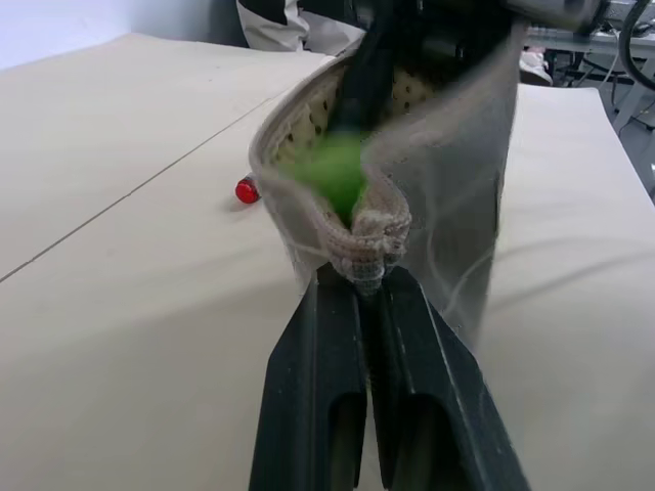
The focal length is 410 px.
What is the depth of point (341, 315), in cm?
6.8
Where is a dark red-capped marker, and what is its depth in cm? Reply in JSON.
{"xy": [247, 191], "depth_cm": 29.0}
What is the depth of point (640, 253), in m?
0.265
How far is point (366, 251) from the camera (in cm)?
7.0
